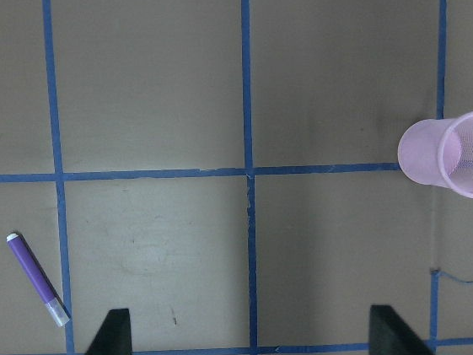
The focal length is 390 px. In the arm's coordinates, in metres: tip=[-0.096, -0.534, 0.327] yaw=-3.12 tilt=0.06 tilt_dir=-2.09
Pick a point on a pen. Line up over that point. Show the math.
Pen: pixel (15, 241)
Spot straight below the gripper: (221, 203)
Error right in the image ≈ -0.262 m
Error up in the image ≈ -0.041 m
Image right, in the arm's axes = (cos(yaw), sin(yaw)) = (cos(-3.12), sin(-3.12)) = (-1.000, -0.022)
Image up, in the arm's axes = (-sin(yaw), cos(yaw)) = (0.022, -1.000)
Move = error right * image right + error up * image up = -0.262 * (-1.000, -0.022) + (-0.041) * (0.022, -1.000) = (0.261, 0.047) m
Goal = tip + move = (-0.096, -0.534) + (0.261, 0.047) = (0.165, -0.487) m
Length of the move = sqrt(0.261^2 + 0.047^2) = 0.265 m
Lined up already (within 0.02 m)? 0.265 >= 0.02, so no
